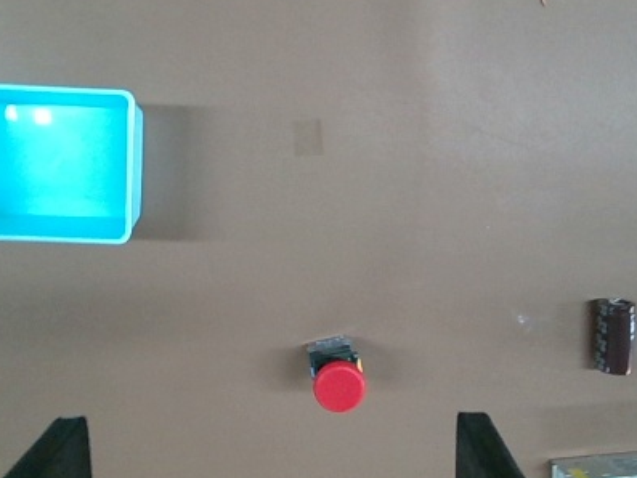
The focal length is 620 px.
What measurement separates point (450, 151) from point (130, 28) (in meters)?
0.28

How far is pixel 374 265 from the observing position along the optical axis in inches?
21.07

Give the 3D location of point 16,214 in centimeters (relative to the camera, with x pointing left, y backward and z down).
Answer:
(24.5, -50.1, -2.1)

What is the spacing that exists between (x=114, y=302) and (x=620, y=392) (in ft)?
1.49

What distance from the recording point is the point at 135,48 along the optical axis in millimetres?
490

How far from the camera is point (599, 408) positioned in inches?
22.61

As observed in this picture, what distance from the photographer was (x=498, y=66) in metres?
0.52

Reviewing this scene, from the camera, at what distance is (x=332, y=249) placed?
1.738 ft

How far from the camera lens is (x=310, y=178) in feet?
1.70

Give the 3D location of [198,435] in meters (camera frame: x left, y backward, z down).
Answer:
(0.103, -0.543, 0.167)

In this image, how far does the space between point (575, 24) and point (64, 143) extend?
43.8 centimetres

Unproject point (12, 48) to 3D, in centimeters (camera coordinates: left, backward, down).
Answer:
(24.4, -48.2, -15.1)

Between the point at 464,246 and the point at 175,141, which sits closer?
the point at 175,141

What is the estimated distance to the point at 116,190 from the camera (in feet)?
1.66

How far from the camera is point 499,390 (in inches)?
22.15

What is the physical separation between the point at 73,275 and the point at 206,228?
0.379 feet

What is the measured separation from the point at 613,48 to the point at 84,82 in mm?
447

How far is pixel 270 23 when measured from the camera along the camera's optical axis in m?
0.50

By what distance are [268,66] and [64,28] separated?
165 millimetres

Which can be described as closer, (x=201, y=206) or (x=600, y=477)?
(x=201, y=206)
